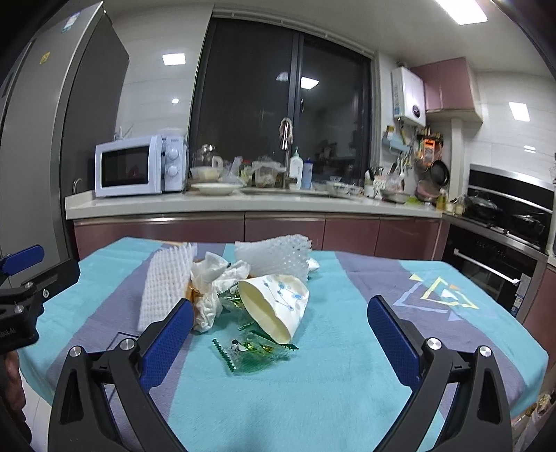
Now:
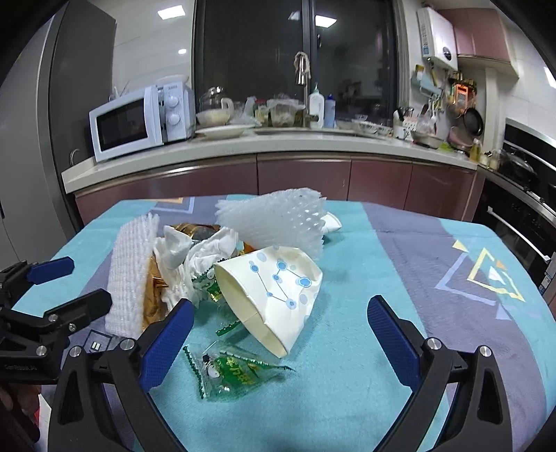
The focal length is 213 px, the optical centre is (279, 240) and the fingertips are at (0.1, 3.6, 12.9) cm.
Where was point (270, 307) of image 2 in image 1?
[278, 308]
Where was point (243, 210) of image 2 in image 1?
[254, 249]
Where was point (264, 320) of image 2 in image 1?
[275, 315]
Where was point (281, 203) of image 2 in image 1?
[281, 245]
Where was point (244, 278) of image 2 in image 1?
[261, 289]
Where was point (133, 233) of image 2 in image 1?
[174, 256]
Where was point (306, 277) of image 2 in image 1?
[298, 294]
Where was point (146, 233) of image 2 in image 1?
[187, 256]
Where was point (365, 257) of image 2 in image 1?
[338, 287]
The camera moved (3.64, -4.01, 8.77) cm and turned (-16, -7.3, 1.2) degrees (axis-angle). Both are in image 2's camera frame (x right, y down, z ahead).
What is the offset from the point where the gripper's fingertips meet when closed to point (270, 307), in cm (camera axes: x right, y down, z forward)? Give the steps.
Match in image 1: (278, 308)
Lens distortion: small
Without the rotation = (278, 308) rotated by (16, 7.3, -1.2) degrees = (306, 246)
Disparity in y = 246 - 307 = -61 px
Pixels from centre = 246 - 240 = 6 px
Depth = (focal length × move down - pixels from centre × move ahead) / disparity = (213 × (-4.01) - 6 × 8.77) / (-61) = (-854.13 - 52.62) / (-61) = -906.75 / (-61) = 14.9 cm
Right of the camera = (x - centre x) × depth / focal length = (270 - 279) × 14.9 / 213 = -0.6 cm
Down from the camera = (y - centre y) × depth / focal length = (307 - 240) × 14.9 / 213 = 4.7 cm
From the fingertips = (right, down, depth) - fingertips = (-0.6, 4.7, 14.9) - (0.1, 3.6, 12.9) = (-0.7, 1.1, 2.0) cm
Between the fingers? no
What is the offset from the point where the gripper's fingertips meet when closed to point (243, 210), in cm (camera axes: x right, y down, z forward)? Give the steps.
Match in image 1: (254, 249)
Lens distortion: small
Without the rotation = (254, 249) rotated by (16, 7.3, -1.2) degrees = (281, 189)
Disparity in x = 281 - 243 = 38 px
Pixels from centre = 281 - 279 = 2 px
Depth = (focal length × move right - pixels from centre × move ahead) / disparity = (213 × 3.64 - 2 × 8.77) / 38 = (775.32 - 17.54) / 38 = 757.78 / 38 = 19.9 cm
Right of the camera = (x - centre x) × depth / focal length = (243 - 279) × 19.9 / 213 = -3.4 cm
Down from the camera = (y - centre y) × depth / focal length = (210 - 240) × 19.9 / 213 = -2.8 cm
From the fingertips = (right, down, depth) - fingertips = (-3.4, -2.8, 19.9) - (0.1, 3.6, 12.9) = (-3.5, -6.4, 7.0) cm
Between the fingers? no
